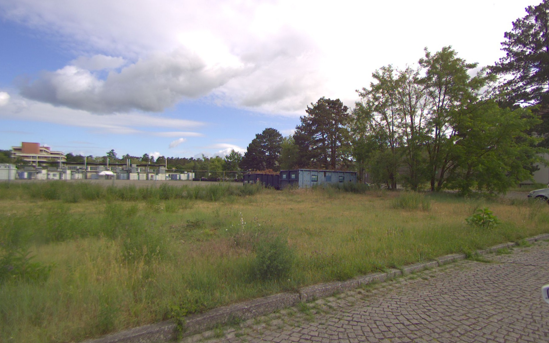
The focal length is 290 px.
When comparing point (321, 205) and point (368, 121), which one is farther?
point (368, 121)

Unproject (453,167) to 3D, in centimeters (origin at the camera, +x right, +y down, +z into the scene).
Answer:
(1184, -26, 1900)

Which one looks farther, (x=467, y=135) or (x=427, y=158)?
(x=427, y=158)

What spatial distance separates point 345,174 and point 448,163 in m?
7.86

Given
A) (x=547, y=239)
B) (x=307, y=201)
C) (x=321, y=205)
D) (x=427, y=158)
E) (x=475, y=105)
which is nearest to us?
(x=547, y=239)

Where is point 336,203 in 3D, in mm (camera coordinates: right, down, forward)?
(3008, 1519, 13991)

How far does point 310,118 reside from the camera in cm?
6164

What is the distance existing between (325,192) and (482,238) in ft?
42.2

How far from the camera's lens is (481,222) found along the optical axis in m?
7.92

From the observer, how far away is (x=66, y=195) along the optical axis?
43.5 feet

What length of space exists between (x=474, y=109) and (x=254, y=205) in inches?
638

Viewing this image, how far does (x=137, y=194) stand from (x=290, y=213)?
27.1 ft

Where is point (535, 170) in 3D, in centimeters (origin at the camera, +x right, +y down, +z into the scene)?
(4938, -17, 5427)

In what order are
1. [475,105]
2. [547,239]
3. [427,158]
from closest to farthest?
[547,239], [475,105], [427,158]

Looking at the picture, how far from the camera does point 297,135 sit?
200 ft

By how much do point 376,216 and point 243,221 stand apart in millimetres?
5009

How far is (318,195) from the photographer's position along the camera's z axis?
57.7 feet

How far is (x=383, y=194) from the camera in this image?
18.5 meters

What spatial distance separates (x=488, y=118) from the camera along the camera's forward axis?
1768cm

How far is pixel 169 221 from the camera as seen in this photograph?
8678 mm

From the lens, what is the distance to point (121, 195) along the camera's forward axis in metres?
14.3

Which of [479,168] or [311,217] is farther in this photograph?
[479,168]

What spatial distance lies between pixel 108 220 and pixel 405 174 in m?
18.6
